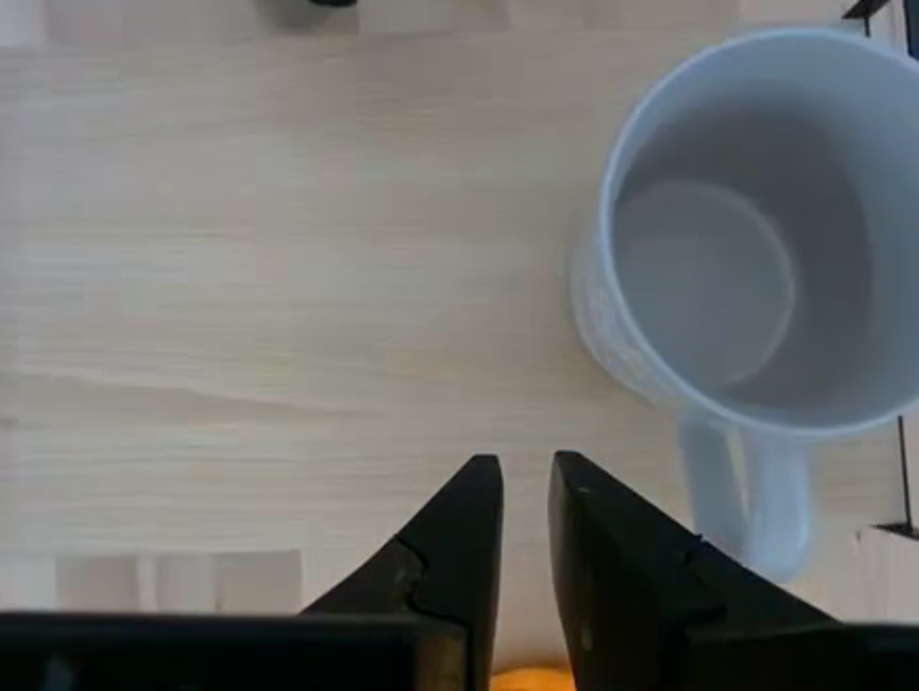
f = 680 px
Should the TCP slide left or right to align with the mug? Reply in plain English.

The mug? right.

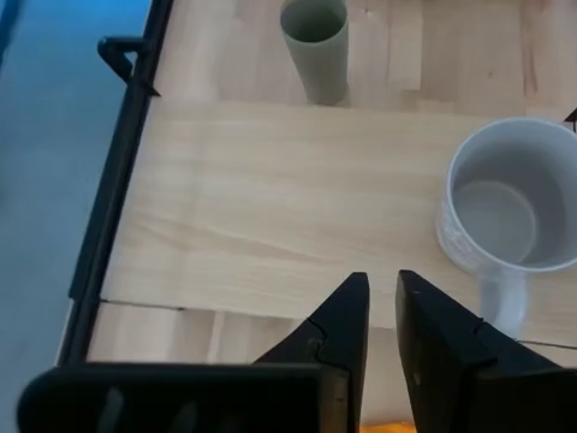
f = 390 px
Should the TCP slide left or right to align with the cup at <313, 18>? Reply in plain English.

The cup at <313, 18>? left.

